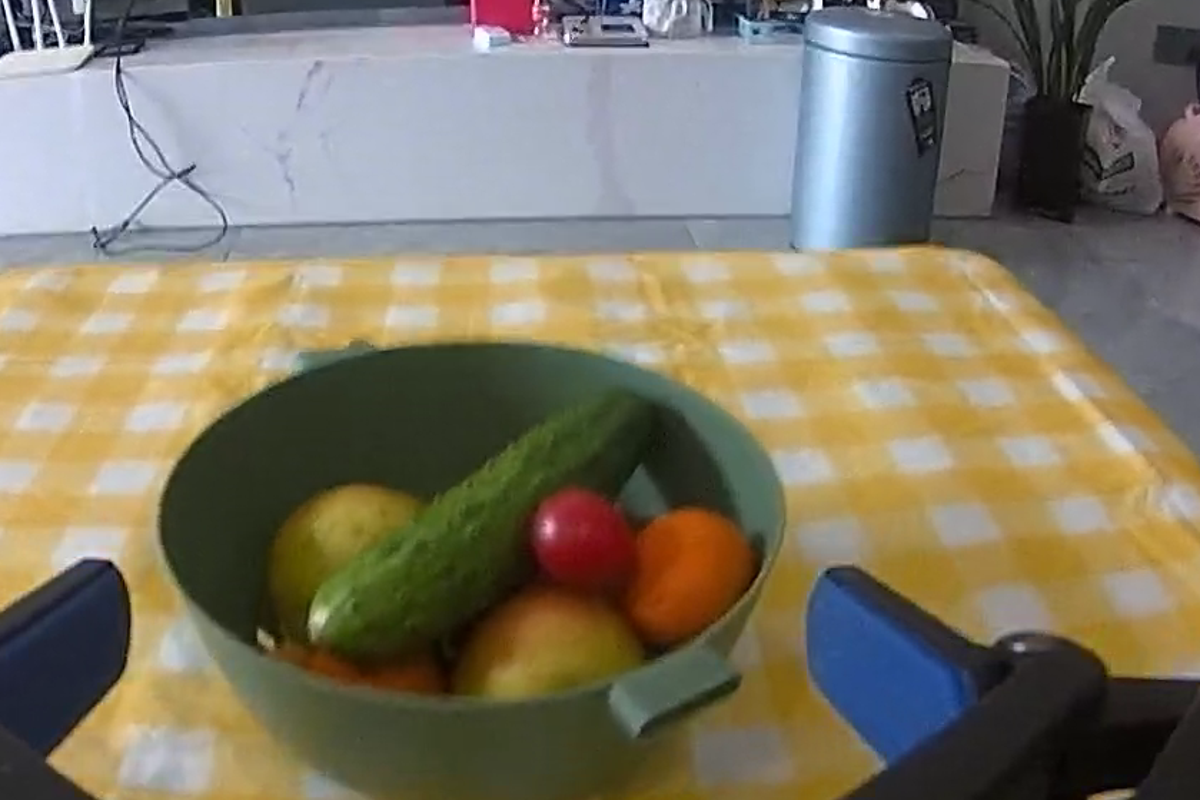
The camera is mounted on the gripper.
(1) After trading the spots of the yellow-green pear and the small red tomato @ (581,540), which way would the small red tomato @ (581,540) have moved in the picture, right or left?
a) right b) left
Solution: b) left
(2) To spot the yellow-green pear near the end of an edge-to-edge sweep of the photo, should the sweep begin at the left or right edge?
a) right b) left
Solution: a) right
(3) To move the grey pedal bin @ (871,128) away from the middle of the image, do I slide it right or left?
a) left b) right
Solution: b) right
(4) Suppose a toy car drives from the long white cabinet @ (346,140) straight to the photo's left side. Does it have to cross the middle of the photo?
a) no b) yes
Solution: a) no
